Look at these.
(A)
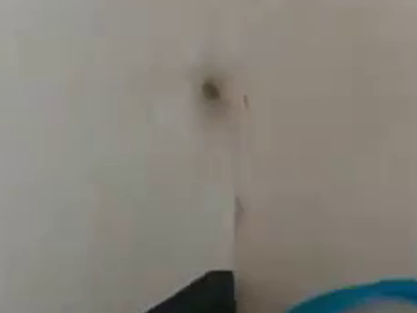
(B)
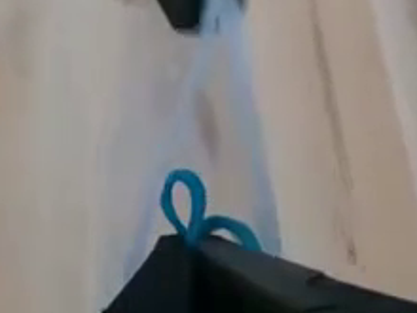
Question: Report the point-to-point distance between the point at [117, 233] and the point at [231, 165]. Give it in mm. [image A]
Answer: roughly 23mm

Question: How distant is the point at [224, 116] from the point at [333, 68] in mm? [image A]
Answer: Best guess: 22mm.

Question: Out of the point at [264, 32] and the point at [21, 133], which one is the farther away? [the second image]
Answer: The point at [264, 32] is further away.

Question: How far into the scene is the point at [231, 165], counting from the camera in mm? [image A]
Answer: 105mm from the camera.

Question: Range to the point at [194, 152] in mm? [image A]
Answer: 107mm from the camera.

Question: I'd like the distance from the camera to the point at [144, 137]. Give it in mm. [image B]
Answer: Roughly 323mm from the viewpoint.

